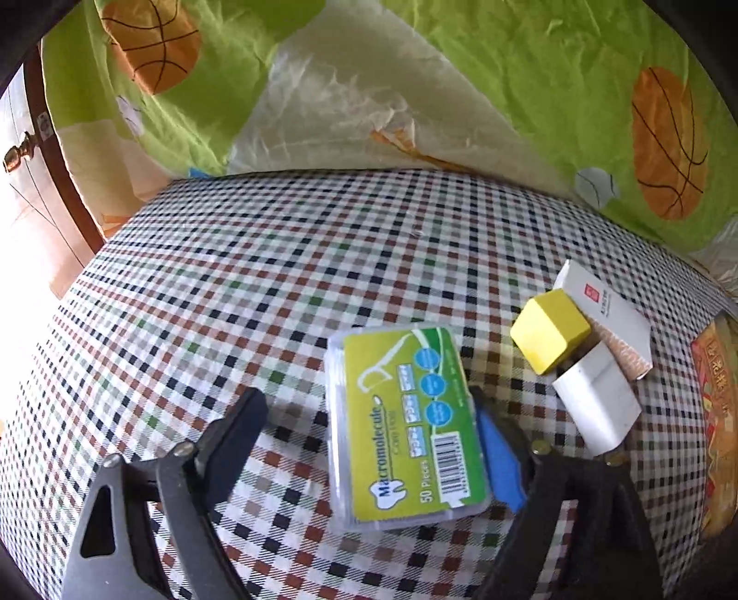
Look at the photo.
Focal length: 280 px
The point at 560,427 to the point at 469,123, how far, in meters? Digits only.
0.236
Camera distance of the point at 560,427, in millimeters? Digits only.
103
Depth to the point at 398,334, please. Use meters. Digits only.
0.107
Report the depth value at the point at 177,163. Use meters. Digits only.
0.238
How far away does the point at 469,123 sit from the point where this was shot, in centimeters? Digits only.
19.0
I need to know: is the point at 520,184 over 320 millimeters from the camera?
no
